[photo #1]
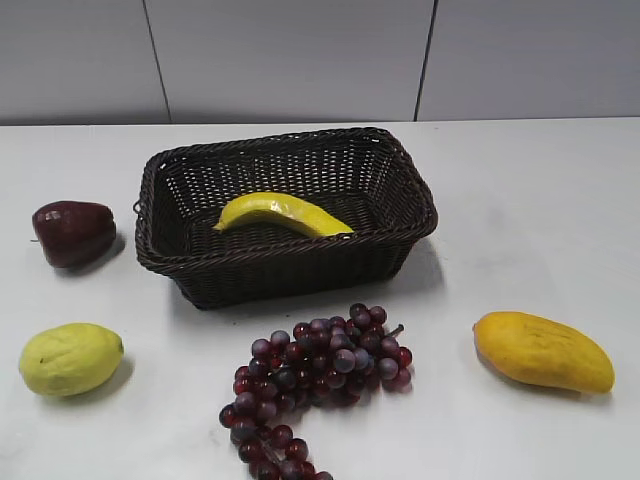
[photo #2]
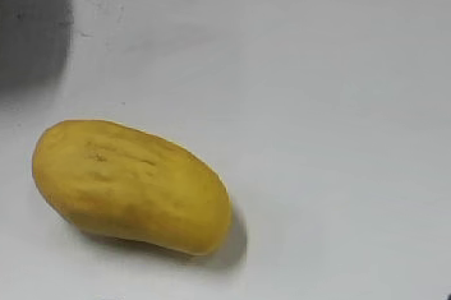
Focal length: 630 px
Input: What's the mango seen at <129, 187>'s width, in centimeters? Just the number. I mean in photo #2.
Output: 5.8
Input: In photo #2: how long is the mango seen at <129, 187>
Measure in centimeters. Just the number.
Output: 10.5
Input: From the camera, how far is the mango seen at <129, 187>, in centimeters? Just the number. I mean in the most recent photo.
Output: 31.5
